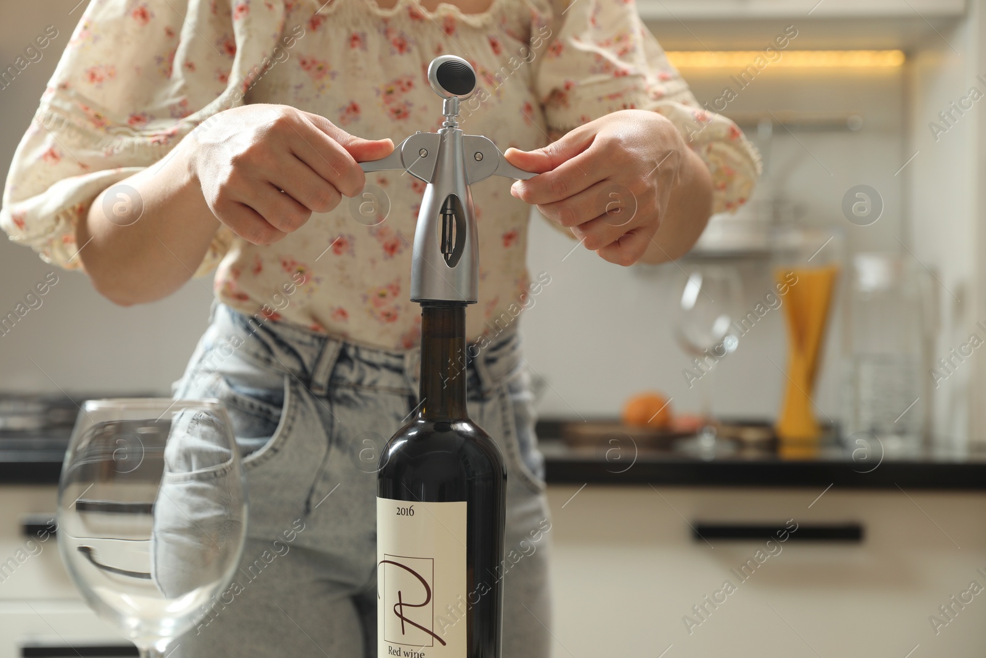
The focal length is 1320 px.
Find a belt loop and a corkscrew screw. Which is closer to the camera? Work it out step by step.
Belt loop: at (325, 366), depth ≈ 111.8 cm
Corkscrew screw: at (447, 189), depth ≈ 82.8 cm
Depths: 82.8 < 111.8
Answer: corkscrew screw
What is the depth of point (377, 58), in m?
1.15
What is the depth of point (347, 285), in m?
1.14
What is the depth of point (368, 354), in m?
1.14
